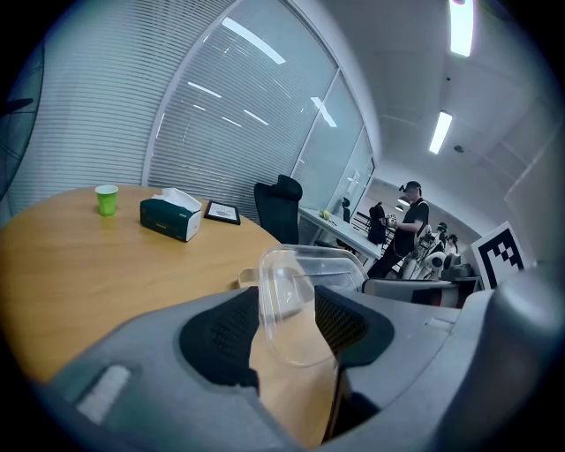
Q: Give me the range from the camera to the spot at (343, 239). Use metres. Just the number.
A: 1.171
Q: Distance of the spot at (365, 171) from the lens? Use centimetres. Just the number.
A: 268.2
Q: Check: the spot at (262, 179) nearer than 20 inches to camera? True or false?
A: false
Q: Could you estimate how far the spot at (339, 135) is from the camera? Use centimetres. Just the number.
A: 142.7
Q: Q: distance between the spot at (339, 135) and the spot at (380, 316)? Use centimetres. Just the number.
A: 191.6
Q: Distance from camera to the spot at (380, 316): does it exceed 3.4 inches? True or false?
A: false
